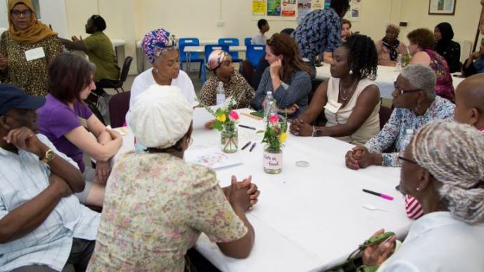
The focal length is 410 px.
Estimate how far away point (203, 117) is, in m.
2.92
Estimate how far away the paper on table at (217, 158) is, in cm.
229.3
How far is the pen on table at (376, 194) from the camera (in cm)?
184.7
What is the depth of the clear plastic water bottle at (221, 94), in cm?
340.2
